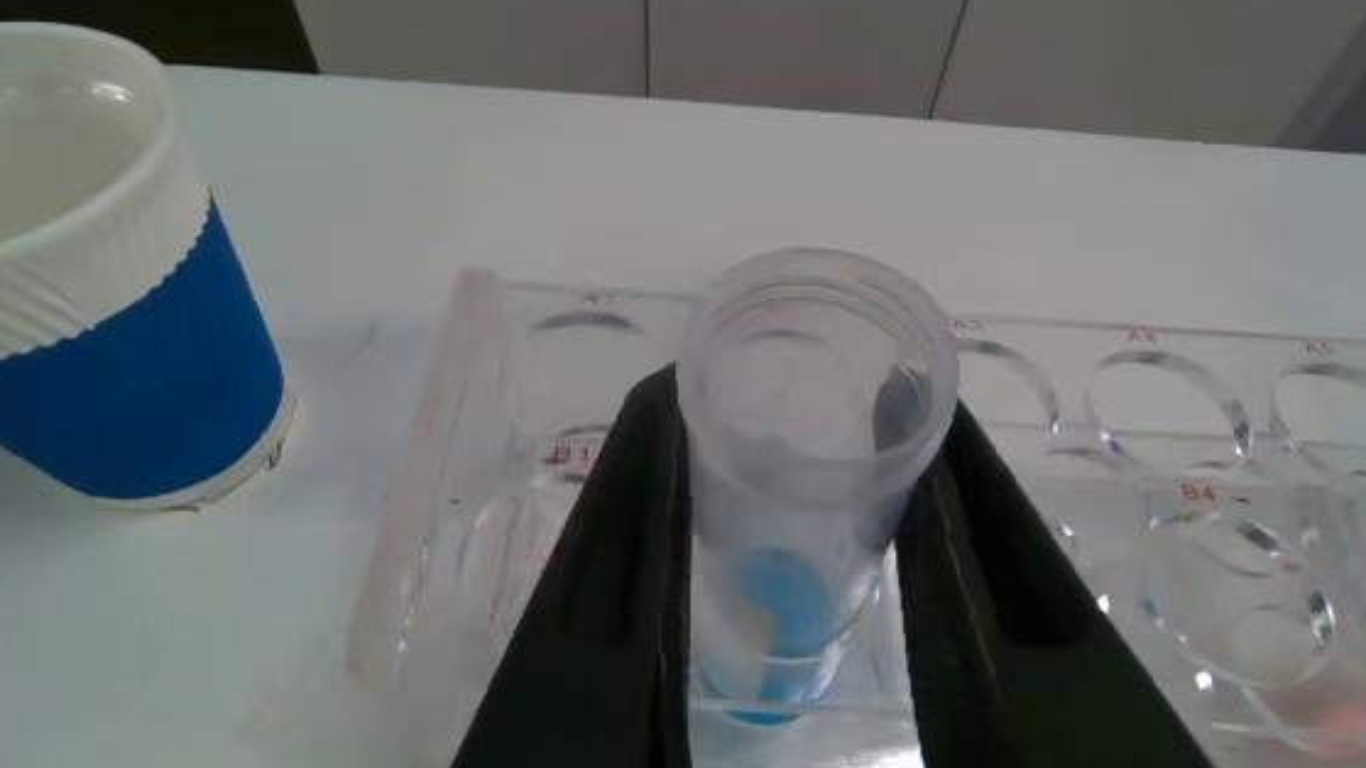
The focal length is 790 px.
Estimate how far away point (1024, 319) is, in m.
0.24
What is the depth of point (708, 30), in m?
1.01
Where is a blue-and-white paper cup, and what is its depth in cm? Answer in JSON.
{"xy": [111, 368], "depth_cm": 15.1}
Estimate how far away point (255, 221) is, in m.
0.26
